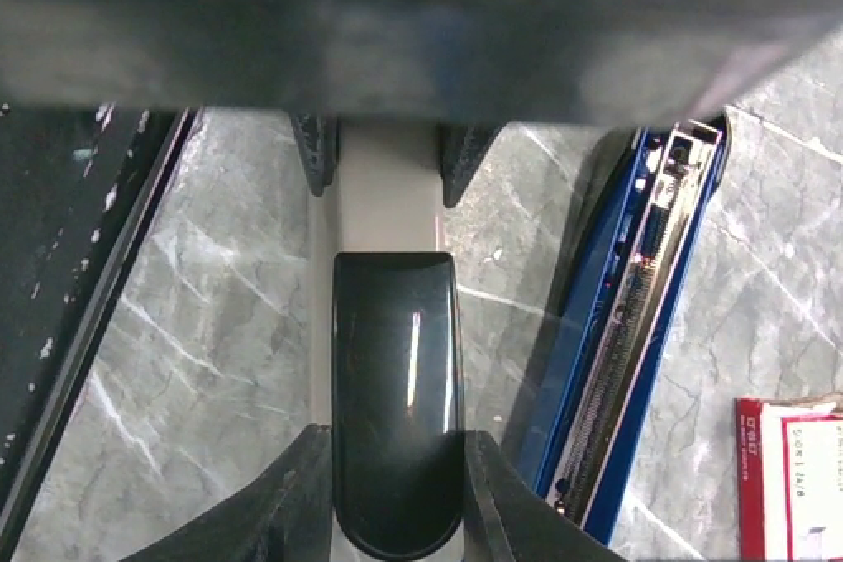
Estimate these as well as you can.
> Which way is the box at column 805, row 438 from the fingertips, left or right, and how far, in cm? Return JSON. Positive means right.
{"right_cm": 11.5}
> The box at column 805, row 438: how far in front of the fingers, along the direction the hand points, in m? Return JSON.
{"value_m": 0.027}
